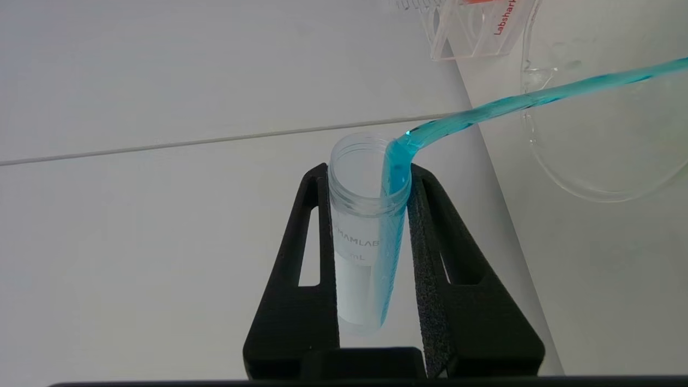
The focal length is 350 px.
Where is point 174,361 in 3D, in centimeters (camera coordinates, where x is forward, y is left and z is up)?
(34.0, 16.5, -16.3)

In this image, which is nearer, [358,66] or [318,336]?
[318,336]

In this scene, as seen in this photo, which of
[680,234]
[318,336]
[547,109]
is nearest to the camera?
[318,336]

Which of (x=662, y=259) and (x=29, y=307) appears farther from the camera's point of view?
(x=29, y=307)

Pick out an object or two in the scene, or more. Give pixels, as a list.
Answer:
- tilted clear plastic test tube (367, 225)

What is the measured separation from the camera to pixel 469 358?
2.51 inches

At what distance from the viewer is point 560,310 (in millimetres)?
321

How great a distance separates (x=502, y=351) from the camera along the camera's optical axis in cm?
6.4

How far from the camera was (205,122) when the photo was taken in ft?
1.48

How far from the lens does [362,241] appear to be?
0.424 feet

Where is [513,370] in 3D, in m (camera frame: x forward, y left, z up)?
(0.064, -0.031, -0.032)

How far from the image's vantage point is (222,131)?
17.51 inches

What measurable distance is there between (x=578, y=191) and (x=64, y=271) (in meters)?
0.52

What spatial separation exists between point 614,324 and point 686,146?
13.9 cm

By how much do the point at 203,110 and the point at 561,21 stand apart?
0.40 metres

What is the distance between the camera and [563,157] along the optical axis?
293 millimetres

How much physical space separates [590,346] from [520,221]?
128 millimetres

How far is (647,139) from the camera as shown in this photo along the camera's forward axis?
0.707ft
